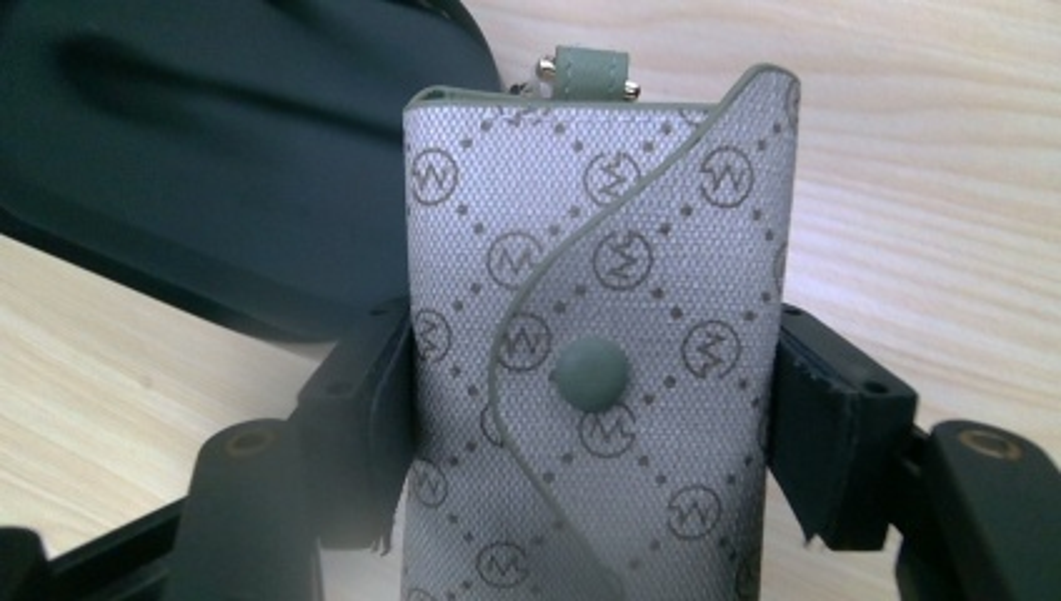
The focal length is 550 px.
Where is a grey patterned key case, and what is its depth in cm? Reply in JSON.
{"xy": [601, 364], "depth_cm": 7.5}
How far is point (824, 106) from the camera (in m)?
0.20
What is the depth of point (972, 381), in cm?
18.3
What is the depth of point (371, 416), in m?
0.07
